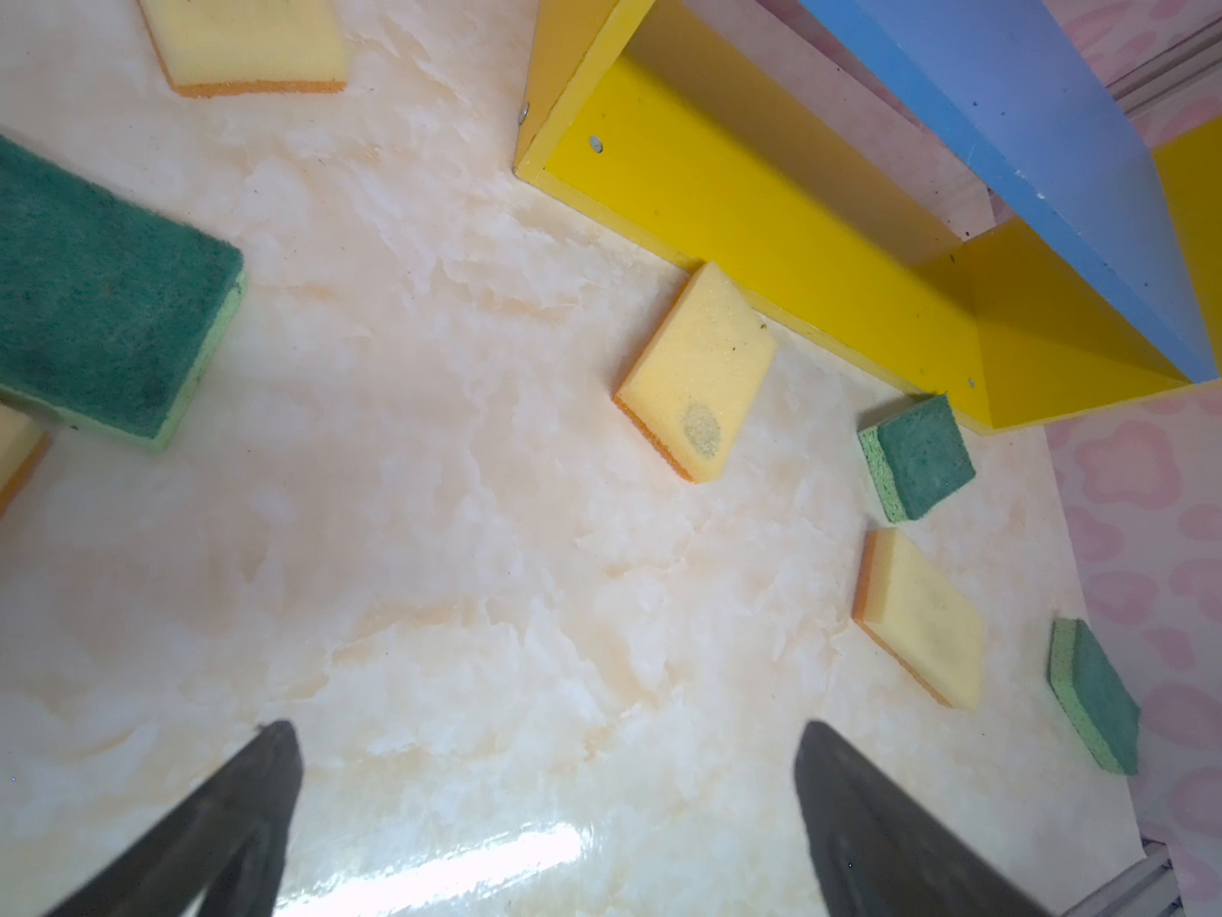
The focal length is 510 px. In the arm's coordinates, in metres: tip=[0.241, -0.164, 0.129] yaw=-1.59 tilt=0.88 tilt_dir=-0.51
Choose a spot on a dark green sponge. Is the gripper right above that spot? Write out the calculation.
Dark green sponge: at (4, 278)
Going straight down, the gripper lands at: (380, 684)
Error right in the image ≈ -0.124 m
Error up in the image ≈ 0.114 m
Image right, in the arm's axes = (cos(yaw), sin(yaw)) = (cos(-1.59), sin(-1.59)) = (-0.019, -1.000)
Image up, in the arm's axes = (-sin(yaw), cos(yaw)) = (1.000, -0.019)
Move = error right × image right + error up × image up = -0.124 × (-0.019, -1.000) + 0.114 × (1.000, -0.019) = (0.116, 0.122) m
Target = tip + move = (0.241, -0.164) + (0.116, 0.122) = (0.357, -0.042) m
Length of the move = √(0.116² + 0.122²) = 0.168 m
Lined up (within 0.02 m)? 0.168 ≥ 0.02, so no
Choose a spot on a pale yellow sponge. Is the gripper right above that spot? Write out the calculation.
Pale yellow sponge: at (692, 383)
Going straight down, the gripper lands at: (380, 684)
Error right in the image ≈ 0.150 m
Error up in the image ≈ 0.137 m
Image right, in the arm's axes = (cos(yaw), sin(yaw)) = (cos(-1.59), sin(-1.59)) = (-0.019, -1.000)
Image up, in the arm's axes = (-sin(yaw), cos(yaw)) = (1.000, -0.019)
Move = error right × image right + error up × image up = 0.150 × (-0.019, -1.000) + 0.137 × (1.000, -0.019) = (0.134, -0.153) m
Target = tip + move = (0.241, -0.164) + (0.134, -0.153) = (0.375, -0.317) m
Length of the move = √(0.134² + (-0.153)²) = 0.203 m
Lined up (within 0.02 m)? 0.203 ≥ 0.02, so no
